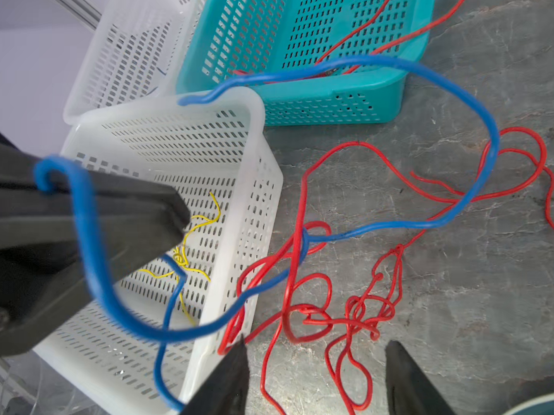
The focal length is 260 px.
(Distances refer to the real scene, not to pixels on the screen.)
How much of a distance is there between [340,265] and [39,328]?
21.3 centimetres

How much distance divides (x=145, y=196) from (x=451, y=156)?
252mm

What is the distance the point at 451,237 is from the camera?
20.8 centimetres

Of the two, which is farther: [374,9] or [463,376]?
[374,9]

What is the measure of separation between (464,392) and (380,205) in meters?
0.157

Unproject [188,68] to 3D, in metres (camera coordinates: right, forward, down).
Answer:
(-0.096, 0.312, -0.147)

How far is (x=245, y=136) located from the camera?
0.291 meters

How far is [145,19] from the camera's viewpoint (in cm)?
55.5

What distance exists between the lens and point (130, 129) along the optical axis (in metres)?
0.383

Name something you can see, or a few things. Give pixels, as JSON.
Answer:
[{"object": "blue cable", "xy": [496, 145]}, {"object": "red cable", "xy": [303, 197]}]

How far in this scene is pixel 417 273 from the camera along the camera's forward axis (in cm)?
21.6

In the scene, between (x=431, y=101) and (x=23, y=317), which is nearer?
(x=23, y=317)

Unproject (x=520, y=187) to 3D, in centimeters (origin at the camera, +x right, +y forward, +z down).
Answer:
(20.3, 18.9, -1.5)

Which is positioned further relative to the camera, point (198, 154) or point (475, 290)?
point (198, 154)

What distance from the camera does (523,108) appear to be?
0.202 meters

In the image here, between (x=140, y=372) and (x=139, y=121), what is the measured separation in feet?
0.859

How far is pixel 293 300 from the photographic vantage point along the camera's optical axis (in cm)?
27.5

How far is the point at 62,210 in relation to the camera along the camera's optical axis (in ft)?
0.259
